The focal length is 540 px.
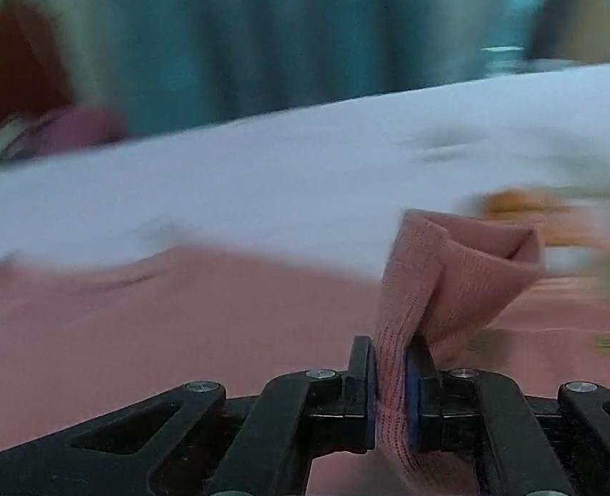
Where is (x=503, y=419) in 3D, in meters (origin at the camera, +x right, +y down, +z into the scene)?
(0.031, 0.028, 0.079)

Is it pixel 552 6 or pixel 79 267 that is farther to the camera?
pixel 552 6

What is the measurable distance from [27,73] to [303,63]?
82.7cm

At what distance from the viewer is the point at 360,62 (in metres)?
1.237

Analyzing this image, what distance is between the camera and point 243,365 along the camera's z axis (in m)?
0.288

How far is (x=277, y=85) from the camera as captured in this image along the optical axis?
4.319 feet

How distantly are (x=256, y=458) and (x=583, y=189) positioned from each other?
13.89 inches

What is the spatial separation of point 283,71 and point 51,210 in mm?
912

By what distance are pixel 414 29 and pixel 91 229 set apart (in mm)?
960

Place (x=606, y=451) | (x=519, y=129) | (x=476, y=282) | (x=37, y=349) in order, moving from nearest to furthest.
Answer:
(x=606, y=451), (x=476, y=282), (x=37, y=349), (x=519, y=129)

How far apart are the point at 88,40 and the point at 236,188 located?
3.812ft

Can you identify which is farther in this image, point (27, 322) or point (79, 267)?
point (79, 267)

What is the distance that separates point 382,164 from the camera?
1.398 ft

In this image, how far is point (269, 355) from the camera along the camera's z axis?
29.1 cm

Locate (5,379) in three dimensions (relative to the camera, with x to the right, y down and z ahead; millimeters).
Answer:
(-201, 87, 311)

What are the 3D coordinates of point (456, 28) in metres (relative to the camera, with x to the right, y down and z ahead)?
(0.354, -0.531, 1.191)

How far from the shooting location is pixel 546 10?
1.061m

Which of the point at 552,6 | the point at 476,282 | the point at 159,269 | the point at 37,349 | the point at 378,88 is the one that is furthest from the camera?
the point at 378,88

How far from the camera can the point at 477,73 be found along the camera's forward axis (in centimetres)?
122.4

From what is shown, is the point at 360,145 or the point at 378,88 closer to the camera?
the point at 360,145

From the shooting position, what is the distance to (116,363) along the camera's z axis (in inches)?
12.06

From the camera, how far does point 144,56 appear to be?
1.285m

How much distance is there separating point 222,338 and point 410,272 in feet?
0.575
